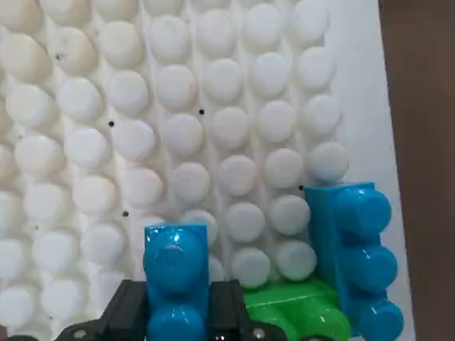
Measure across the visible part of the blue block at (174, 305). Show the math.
Real size ≈ 2.4 cm
Endpoints: (149, 306), (208, 304)
Size in the image = √((208 − 149)² + (306 − 304)²) = 59 px
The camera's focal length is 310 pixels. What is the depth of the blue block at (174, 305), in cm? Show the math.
Depth = focal length × real size / size in the image = 310 × 2.4 / 59 = 12.6 cm
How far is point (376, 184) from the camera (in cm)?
23.2
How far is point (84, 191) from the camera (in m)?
0.20
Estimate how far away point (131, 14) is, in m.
0.20
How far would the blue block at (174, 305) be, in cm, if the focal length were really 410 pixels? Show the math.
Depth = focal length × real size / size in the image = 410 × 2.4 / 59 = 16.7 cm
